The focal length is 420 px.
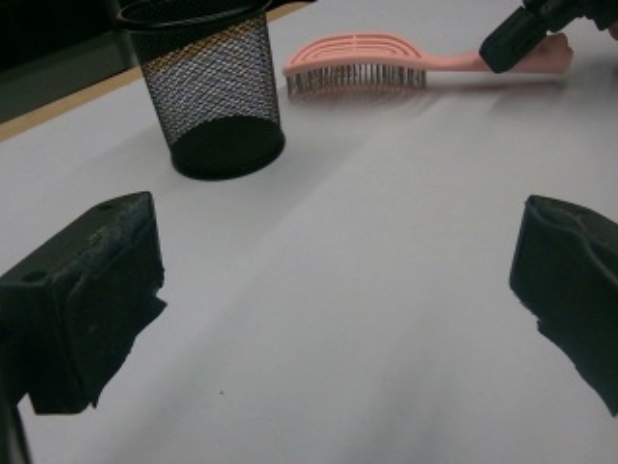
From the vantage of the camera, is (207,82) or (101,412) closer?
(101,412)

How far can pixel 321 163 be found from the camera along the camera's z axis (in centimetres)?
28.5

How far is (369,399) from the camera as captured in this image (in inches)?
6.12

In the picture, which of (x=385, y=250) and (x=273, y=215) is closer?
(x=385, y=250)

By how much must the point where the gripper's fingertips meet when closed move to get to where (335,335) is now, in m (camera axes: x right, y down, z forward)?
(0.006, 0.049, 0.071)

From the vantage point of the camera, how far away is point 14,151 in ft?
1.15

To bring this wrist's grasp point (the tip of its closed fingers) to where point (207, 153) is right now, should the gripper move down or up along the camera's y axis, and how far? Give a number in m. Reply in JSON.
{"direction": "up", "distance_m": 0.046}

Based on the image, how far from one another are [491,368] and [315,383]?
68 millimetres

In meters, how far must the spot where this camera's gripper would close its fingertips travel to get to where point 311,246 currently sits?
0.12

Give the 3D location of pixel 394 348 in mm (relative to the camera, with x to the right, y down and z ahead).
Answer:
(35, 48, 171)

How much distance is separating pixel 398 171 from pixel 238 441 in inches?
7.30

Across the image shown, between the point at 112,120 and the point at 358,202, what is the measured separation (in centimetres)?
25.6

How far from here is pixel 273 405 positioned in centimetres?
15.7

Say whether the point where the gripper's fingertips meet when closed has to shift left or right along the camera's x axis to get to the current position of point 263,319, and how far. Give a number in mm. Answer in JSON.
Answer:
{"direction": "left", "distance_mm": 25}

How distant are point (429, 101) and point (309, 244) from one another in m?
0.19

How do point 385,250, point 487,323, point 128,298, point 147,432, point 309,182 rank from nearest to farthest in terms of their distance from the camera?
point 128,298 → point 147,432 → point 487,323 → point 385,250 → point 309,182

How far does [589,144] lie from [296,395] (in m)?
0.25

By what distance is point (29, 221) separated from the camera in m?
0.27

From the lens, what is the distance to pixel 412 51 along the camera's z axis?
34.9 cm

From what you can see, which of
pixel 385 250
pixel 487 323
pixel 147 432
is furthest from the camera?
pixel 385 250

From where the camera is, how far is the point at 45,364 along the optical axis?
68 mm

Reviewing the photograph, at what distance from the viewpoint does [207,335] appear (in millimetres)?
185

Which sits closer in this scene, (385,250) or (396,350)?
(396,350)

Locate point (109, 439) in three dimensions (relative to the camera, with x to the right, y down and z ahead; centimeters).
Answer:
(-7.3, 7.6, 15.3)

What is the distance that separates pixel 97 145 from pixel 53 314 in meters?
0.32

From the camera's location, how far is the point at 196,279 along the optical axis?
21.2 centimetres

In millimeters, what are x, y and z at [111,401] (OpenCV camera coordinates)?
(-78, 67, 165)
